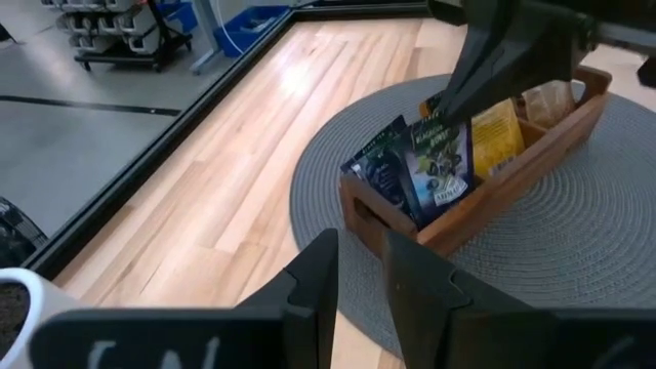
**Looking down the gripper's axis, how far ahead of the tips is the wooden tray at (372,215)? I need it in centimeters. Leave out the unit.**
11.4

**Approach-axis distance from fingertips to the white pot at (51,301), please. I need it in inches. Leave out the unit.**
2.6

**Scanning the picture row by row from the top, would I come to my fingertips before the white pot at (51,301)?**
yes

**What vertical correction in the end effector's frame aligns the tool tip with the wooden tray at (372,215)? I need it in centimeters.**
down 4.2

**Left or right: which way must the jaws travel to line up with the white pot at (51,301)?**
left

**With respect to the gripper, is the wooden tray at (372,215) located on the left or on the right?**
right

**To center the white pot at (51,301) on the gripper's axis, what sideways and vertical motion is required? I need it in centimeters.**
left 18.0; down 7.8

